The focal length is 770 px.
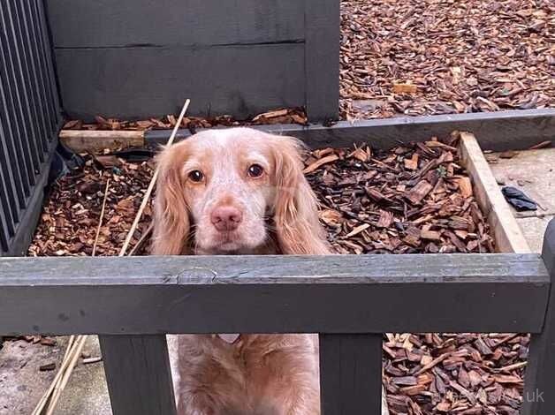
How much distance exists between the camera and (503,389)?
282 cm

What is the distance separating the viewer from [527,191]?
13.5ft

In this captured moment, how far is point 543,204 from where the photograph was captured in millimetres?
3967

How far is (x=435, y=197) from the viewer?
3.99 m

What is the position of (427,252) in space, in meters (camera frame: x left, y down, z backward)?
(-0.69, 0.21, -3.56)

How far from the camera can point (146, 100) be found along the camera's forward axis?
4586 mm

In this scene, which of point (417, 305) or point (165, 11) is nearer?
point (417, 305)

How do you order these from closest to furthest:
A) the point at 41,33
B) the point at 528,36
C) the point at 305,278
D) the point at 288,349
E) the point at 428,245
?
the point at 305,278
the point at 288,349
the point at 428,245
the point at 41,33
the point at 528,36

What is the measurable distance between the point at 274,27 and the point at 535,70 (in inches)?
80.7

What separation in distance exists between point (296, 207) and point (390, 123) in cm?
198

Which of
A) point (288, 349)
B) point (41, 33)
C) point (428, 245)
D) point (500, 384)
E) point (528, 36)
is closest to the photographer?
point (288, 349)

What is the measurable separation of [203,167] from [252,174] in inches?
6.4

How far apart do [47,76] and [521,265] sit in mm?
3680

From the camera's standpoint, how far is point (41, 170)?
4.09 meters

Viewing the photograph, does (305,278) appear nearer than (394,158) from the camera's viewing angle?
Yes

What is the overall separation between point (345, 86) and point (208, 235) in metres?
3.12

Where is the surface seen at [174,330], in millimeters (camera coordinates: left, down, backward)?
(163, 195, -1220)

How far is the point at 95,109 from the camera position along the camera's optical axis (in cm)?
462

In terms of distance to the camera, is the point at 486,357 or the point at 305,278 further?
the point at 486,357

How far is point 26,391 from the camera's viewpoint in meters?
2.94

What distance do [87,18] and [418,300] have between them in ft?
12.0

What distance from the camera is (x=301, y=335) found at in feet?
7.77

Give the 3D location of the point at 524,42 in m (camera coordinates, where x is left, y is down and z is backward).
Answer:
(-1.84, -1.23, -5.75)
